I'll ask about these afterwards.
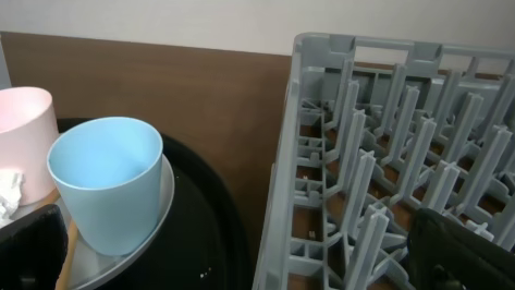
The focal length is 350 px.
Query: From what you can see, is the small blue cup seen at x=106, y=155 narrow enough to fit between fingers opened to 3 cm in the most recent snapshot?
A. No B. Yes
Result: A
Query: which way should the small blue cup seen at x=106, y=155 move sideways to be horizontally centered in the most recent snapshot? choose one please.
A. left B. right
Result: B
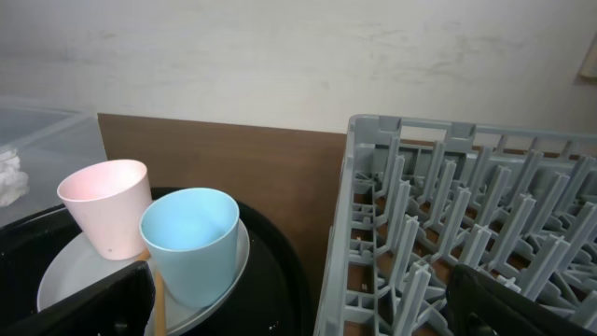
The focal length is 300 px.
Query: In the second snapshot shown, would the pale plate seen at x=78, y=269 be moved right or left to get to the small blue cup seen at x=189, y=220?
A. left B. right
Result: B
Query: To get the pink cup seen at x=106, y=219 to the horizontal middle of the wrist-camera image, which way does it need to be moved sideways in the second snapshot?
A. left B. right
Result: B
